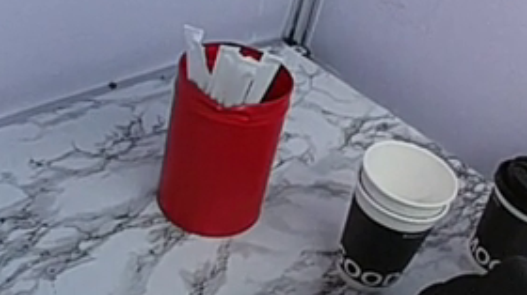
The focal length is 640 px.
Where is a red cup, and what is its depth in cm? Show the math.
Pixel: (221, 149)
Opposite edges: (168, 140), (274, 157)
Span in the image = √((274 - 168)² + (157 - 140)²) = 107 px
True span ≈ 9.6 cm
Distance from the camera = focal length · true span / span in the image = 640 · 9.6 / 107 = 57.4 cm
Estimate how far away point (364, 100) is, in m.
0.868
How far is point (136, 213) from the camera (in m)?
0.612
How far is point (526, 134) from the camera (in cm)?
78.8
